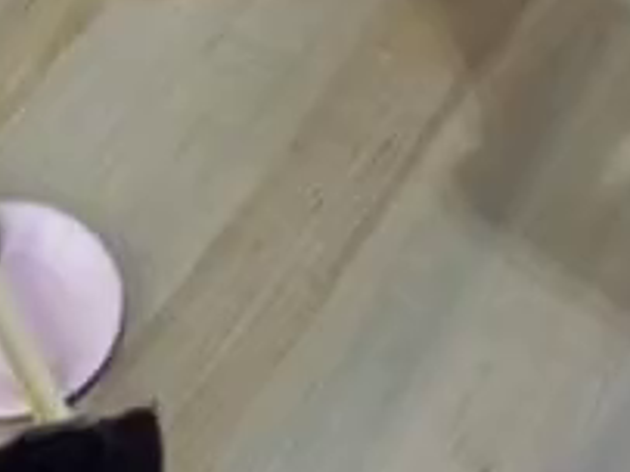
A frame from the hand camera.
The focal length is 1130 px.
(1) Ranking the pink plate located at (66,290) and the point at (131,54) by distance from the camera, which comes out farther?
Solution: The point at (131,54)
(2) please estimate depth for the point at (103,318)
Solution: Around 0.372 metres
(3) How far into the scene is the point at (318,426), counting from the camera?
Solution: Around 0.370 metres
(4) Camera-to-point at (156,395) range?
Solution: Around 0.369 metres
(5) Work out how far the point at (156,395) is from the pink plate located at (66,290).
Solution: Around 0.048 metres
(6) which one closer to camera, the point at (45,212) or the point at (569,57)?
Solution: The point at (45,212)
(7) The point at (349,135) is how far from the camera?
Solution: Around 0.426 metres
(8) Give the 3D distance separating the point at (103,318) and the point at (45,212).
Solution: Around 0.045 metres
